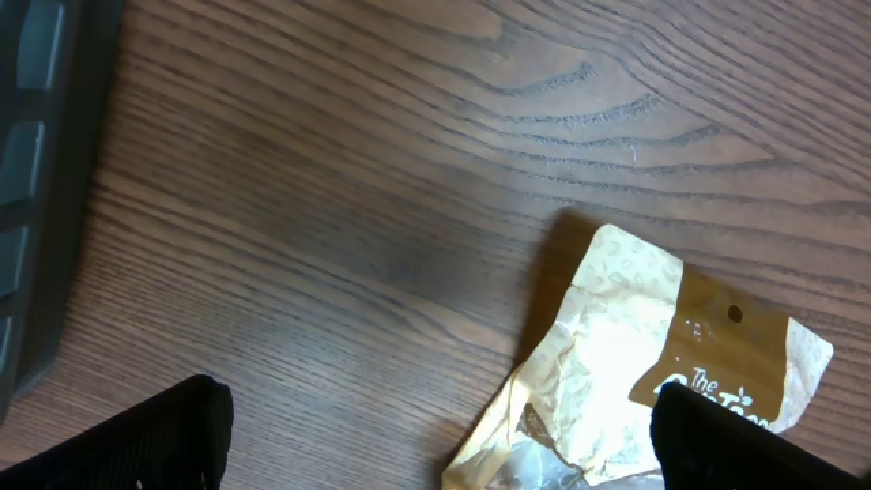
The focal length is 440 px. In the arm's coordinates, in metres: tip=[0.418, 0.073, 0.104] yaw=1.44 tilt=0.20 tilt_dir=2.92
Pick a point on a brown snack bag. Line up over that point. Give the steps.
Brown snack bag: at (653, 346)
Where the gripper would land: (430, 258)
Error right in the picture ≈ 0.088 m
Error up in the picture ≈ -0.025 m
Picture right, in the arm's axes = (cos(yaw), sin(yaw)) = (cos(1.44), sin(1.44)) = (0.130, 0.991)
Picture up, in the arm's axes = (-sin(yaw), cos(yaw)) = (-0.991, 0.130)
Move = error right × picture right + error up × picture up = 0.088 × (0.130, 0.991) + (-0.025) × (-0.991, 0.130) = (0.036, 0.084) m
New position = tip + move = (0.418, 0.073) + (0.036, 0.084) = (0.454, 0.157) m
Distance to move = √(0.036² + 0.084²) = 0.091 m
Lined up before the move (within 0.02 m)? 0.091 ≥ 0.02, so no
